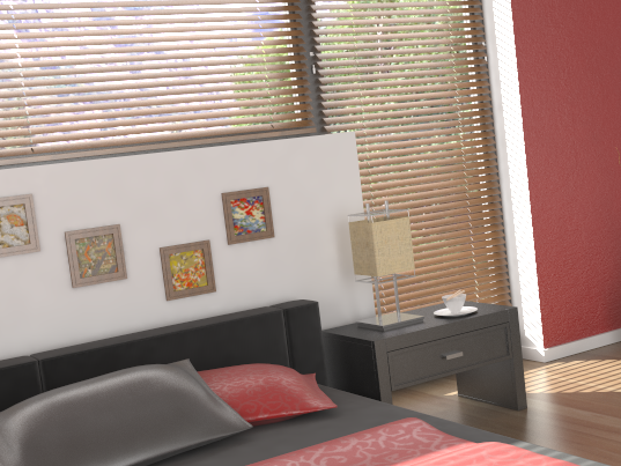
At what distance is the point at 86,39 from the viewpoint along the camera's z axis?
3980 millimetres

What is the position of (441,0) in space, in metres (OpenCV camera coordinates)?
(0.62, -1.10, 4.86)

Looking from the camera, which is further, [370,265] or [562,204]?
[562,204]

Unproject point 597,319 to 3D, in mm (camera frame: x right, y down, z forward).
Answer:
(1442, 436, 5082)

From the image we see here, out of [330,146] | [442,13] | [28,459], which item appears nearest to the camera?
[28,459]

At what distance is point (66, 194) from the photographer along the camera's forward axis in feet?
12.0

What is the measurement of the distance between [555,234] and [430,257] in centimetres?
66

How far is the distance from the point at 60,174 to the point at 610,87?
9.31 ft

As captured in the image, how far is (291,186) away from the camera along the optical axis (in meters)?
4.10

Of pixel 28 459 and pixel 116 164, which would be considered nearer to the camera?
pixel 28 459

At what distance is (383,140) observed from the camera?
4633 mm

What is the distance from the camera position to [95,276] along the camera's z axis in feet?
12.1

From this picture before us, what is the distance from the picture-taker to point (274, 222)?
13.3 feet

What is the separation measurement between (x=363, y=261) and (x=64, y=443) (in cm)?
155

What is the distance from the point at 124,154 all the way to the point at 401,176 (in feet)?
4.27

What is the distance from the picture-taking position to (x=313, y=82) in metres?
4.50

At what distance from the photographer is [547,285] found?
4.91m

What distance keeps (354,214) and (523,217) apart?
118 cm

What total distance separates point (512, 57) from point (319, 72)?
98 centimetres

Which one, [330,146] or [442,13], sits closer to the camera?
[330,146]

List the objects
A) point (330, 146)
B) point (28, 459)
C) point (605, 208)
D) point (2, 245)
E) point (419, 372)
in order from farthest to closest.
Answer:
point (605, 208), point (330, 146), point (419, 372), point (2, 245), point (28, 459)

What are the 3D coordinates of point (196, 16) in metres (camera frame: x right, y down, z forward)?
(-0.47, -0.89, 4.25)

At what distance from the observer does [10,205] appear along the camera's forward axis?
3.55 m
